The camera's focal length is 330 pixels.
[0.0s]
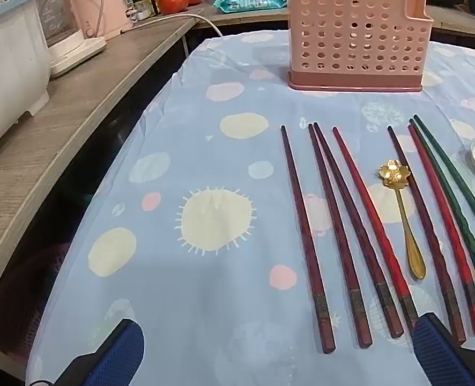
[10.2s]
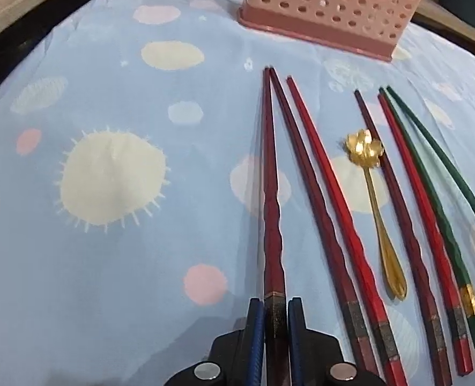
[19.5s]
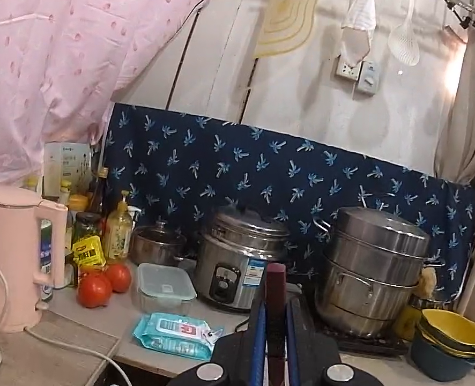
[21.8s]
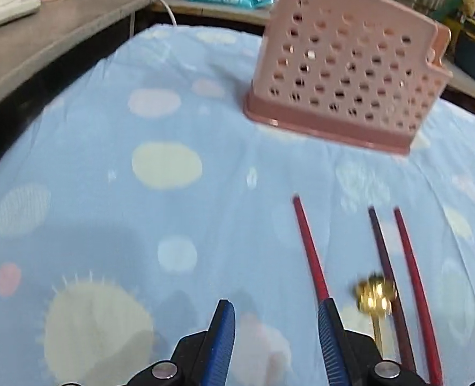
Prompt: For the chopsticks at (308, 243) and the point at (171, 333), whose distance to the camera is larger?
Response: The chopsticks at (308, 243)

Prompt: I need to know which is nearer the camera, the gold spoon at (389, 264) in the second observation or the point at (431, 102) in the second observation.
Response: The gold spoon at (389, 264) in the second observation

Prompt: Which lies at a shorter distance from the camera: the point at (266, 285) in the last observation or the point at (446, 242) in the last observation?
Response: The point at (266, 285) in the last observation

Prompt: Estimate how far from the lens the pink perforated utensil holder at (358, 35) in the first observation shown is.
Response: About 13.4 inches

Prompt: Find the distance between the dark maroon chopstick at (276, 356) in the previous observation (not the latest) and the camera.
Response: About 4.4 inches

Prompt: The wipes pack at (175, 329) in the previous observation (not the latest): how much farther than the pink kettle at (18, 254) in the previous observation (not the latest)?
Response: About 6.7 inches

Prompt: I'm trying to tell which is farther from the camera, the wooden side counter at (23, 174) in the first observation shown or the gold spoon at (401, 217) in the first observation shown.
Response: The wooden side counter

